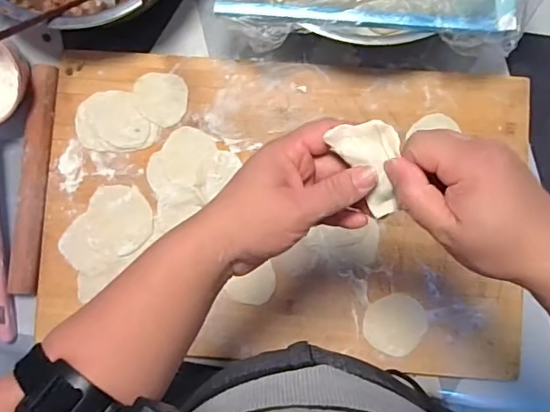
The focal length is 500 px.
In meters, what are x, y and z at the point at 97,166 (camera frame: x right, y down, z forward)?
(-0.209, -0.047, 0.594)

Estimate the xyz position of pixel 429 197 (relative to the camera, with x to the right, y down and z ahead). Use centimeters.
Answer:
(9.1, -0.5, 29.9)

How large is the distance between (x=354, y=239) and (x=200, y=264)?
0.304 m

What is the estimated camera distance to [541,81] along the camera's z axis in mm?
601

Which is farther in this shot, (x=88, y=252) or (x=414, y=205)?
(x=88, y=252)

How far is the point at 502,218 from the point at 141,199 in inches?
16.37

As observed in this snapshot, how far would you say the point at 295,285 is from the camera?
57.9cm

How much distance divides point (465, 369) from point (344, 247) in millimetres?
199

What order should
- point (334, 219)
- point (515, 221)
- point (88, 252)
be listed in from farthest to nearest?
point (88, 252) → point (334, 219) → point (515, 221)

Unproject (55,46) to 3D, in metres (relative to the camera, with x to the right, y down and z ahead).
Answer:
(-0.274, -0.199, 0.631)

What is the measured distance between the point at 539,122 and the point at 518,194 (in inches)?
14.71

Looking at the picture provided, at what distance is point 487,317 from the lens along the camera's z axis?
570 millimetres

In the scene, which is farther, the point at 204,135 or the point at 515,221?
the point at 204,135

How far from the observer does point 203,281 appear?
30.8 cm

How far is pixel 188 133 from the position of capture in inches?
23.29

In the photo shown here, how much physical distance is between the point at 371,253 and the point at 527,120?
0.237 m

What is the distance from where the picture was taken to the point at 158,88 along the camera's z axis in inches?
23.39

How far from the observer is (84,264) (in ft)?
1.923

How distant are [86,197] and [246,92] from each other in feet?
0.741

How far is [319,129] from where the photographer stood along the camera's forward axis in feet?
1.094

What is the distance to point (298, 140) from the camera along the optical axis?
0.326m

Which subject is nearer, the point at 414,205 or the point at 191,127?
the point at 414,205

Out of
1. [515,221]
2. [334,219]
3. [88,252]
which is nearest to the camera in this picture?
[515,221]
